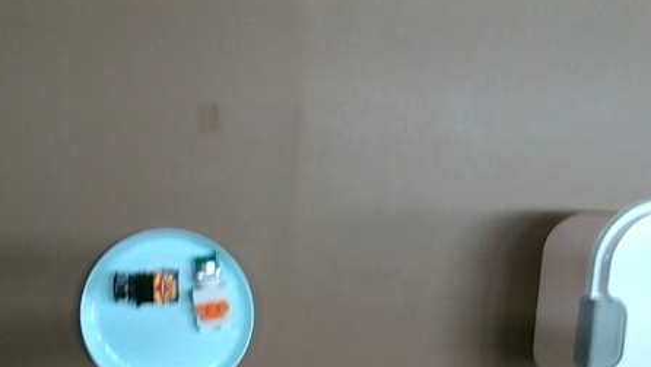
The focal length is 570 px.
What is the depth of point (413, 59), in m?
0.61
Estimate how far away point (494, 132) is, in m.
0.62
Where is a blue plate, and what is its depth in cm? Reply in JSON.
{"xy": [148, 350], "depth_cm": 62.0}
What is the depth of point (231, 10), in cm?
58.9
